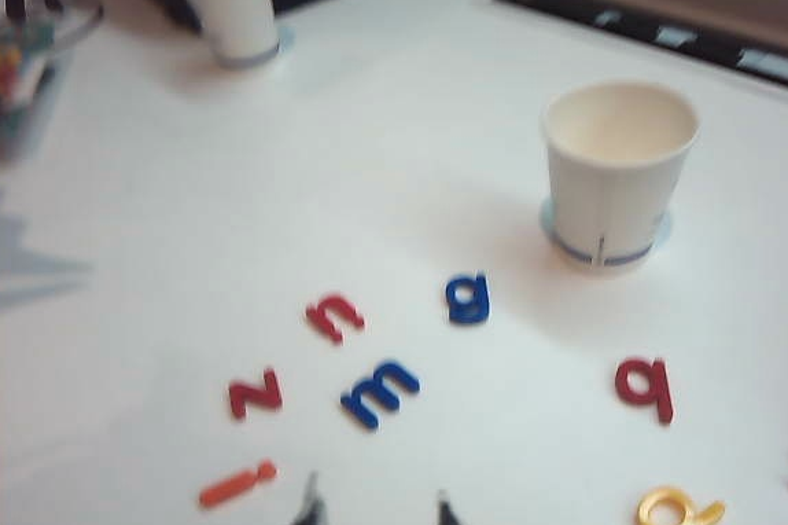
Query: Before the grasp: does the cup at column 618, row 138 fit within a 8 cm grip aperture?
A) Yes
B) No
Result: A)
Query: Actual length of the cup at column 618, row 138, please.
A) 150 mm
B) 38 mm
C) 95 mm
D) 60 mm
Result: C)
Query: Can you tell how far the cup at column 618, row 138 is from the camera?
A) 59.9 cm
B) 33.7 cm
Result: B)
